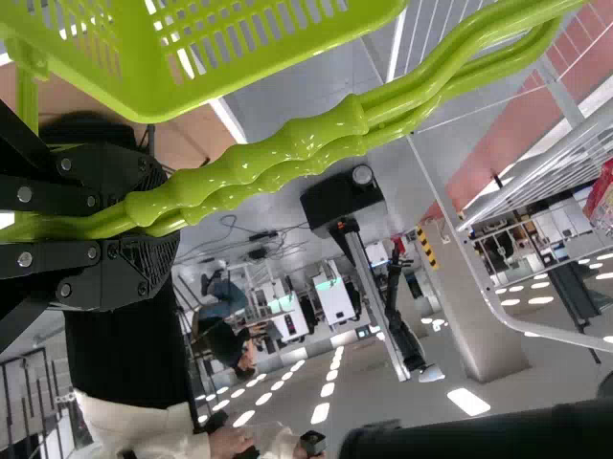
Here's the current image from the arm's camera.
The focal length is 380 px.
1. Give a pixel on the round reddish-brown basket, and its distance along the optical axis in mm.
I don't see the round reddish-brown basket anywhere in the frame.
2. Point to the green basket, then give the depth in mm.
[192, 96], 348mm
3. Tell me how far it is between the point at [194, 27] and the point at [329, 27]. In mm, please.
124mm
